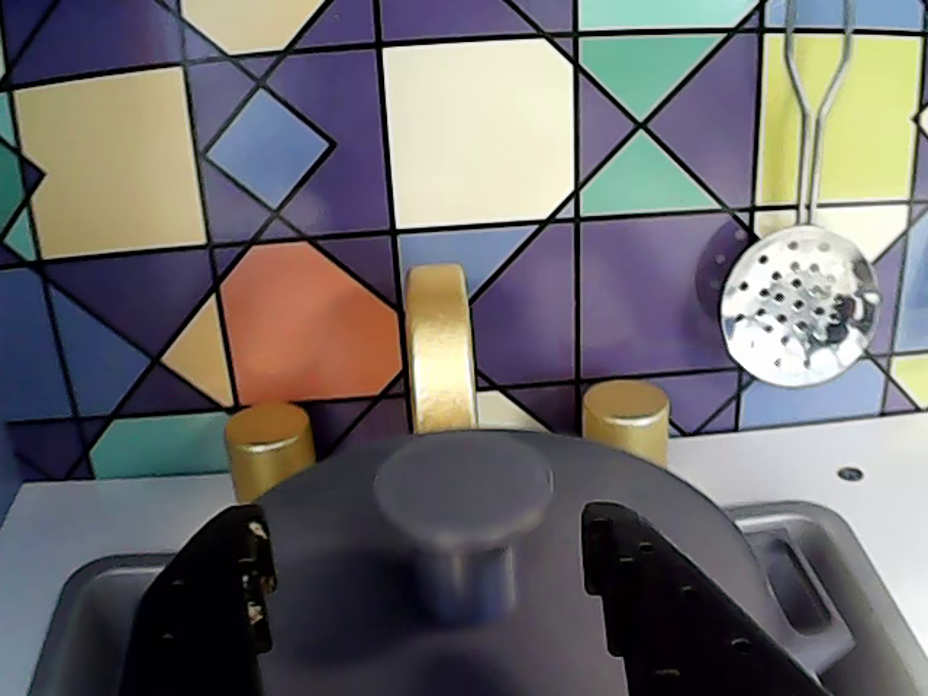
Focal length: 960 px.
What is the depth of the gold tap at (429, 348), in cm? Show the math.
Physical span ≈ 1.8 cm
Edges: (406, 350), (471, 345)
Span in pixels = √((471 − 406)² + (350 − 345)²) = 65 px
Distance = focal length × physical span ÷ span in pixels = 960 × 1.8 ÷ 65 = 26.6 cm
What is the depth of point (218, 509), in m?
0.327
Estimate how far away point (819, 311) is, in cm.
31.3
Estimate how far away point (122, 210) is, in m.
0.297
